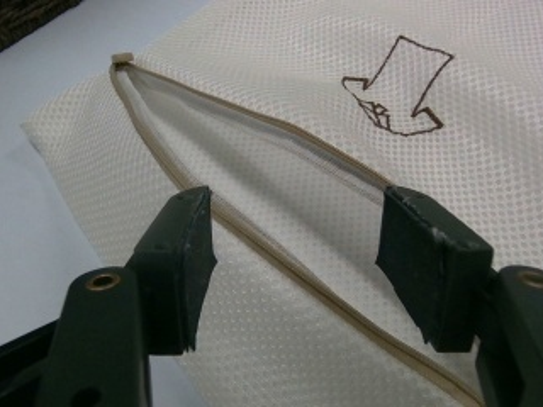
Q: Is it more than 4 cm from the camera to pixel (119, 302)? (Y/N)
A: Y
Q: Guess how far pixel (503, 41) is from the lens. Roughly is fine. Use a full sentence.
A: Relative to the camera, pixel (503, 41) sits at a depth of 22 cm.
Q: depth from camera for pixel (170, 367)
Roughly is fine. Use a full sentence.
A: From the lens, pixel (170, 367) is about 15 cm away.
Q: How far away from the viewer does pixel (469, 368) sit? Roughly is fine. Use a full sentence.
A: From the lens, pixel (469, 368) is about 11 cm away.
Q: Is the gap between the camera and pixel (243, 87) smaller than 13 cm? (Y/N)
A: N
